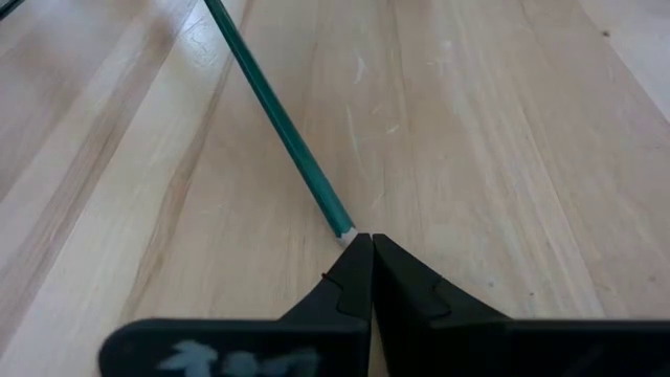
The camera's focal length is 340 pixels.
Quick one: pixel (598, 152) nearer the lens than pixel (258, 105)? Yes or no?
yes

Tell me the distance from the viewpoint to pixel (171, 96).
6.9 inches

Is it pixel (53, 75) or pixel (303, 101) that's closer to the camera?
pixel (303, 101)

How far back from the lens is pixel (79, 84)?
7.8 inches

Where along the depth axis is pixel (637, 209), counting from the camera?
4.2 inches

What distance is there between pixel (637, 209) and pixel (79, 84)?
10.7 inches

